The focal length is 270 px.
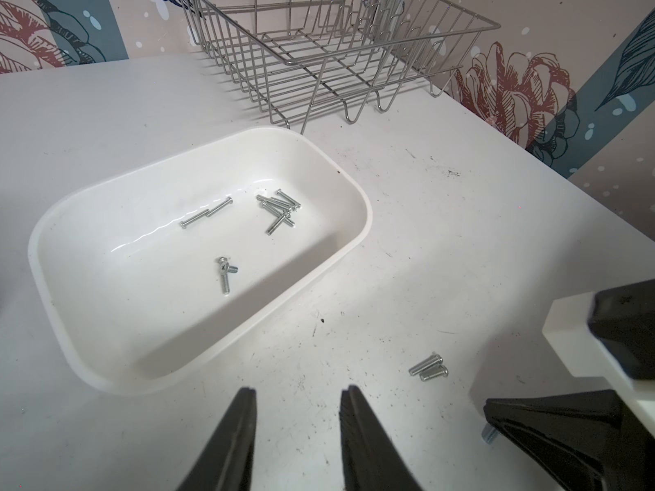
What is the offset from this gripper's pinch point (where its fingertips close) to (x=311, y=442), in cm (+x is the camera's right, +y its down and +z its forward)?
(-0.3, 8.6, 10.9)

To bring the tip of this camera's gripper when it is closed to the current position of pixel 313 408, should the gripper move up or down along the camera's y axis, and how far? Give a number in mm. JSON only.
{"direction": "down", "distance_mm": 70}

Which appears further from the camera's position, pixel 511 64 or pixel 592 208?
pixel 511 64

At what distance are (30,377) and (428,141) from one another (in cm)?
53.6

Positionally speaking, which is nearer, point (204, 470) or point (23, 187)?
point (204, 470)

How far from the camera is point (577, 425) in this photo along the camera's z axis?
0.610 feet

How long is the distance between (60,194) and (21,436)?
0.685 feet

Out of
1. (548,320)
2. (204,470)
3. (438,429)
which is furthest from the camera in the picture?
(438,429)

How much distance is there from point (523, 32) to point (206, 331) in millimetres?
681

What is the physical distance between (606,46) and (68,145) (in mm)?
766

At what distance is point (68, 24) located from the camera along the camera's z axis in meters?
0.352

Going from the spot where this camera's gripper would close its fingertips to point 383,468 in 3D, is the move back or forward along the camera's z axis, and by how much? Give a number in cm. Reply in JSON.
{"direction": "back", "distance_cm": 3.2}

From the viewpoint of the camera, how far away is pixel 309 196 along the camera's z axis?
0.321 meters

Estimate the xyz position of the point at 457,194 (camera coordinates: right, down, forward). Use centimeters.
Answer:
(17.9, -6.7, 40.7)

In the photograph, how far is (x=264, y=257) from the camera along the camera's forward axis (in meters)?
0.275

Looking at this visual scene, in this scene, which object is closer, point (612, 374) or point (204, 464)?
point (204, 464)

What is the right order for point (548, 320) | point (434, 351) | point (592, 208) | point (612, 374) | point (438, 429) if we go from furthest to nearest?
1. point (592, 208)
2. point (434, 351)
3. point (438, 429)
4. point (548, 320)
5. point (612, 374)

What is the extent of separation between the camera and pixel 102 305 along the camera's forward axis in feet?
0.696

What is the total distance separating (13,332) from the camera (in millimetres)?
188

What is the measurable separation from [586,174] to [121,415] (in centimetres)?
73.5

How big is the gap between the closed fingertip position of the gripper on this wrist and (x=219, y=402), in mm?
141

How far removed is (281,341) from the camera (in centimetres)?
23.7

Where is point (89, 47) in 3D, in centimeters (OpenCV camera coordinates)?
(-36.7, -28.5, 38.1)

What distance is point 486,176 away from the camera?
448 millimetres

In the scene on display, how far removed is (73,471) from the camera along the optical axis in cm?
16.0

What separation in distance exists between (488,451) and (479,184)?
0.325 meters

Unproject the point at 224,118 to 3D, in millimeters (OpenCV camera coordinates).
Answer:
(-152, -175, 385)
